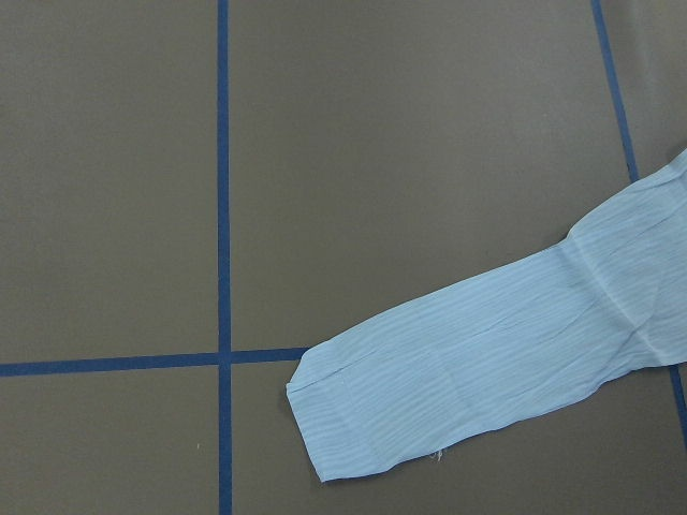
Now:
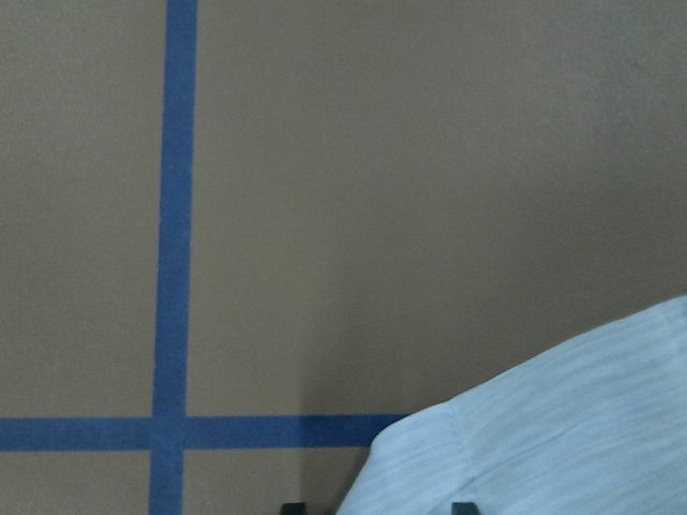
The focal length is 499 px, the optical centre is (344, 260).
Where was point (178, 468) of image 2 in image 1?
[229, 370]
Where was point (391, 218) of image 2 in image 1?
[306, 273]
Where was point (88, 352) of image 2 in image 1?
[194, 329]
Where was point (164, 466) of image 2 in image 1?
[224, 370]
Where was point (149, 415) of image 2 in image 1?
[217, 351]
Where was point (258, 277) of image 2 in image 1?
[256, 298]
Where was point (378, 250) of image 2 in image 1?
[301, 286]
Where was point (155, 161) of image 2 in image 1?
[216, 257]
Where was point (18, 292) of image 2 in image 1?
[167, 308]
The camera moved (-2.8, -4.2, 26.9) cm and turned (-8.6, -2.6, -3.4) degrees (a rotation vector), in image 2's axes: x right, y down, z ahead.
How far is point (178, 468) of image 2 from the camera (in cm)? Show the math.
In image 1: (229, 370)
Lens distortion: small
Without the rotation = (229, 370) rotated by (8.6, 2.6, 3.4) degrees = (251, 287)
Disparity in y = 287 − 468 = -181 px
Pixels from centre = 287 − 260 = 27 px
Depth = (focal length × move down − pixels from centre × move ahead) ÷ disparity = (499 × (-4.2) − 27 × 26.9) ÷ (-181) = (-2095.8 − 726.3) ÷ (-181) = -2822.1 ÷ (-181) = 15.6 cm
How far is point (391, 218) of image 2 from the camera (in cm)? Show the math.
In image 1: (306, 273)
Lens distortion: small
Without the rotation = (306, 273) rotated by (8.6, 2.6, 3.4) degrees = (330, 196)
Disparity in x = 330 − 391 = -61 px
Pixels from centre = 330 − 344 = -14 px
Depth = (focal length × move right − pixels from centre × move ahead) ÷ disparity = (499 × (-2.8) − (-14) × 26.9) ÷ (-61) = (-1397.2 − (-376.6)) ÷ (-61) = -1020.6 ÷ (-61) = 16.7 cm
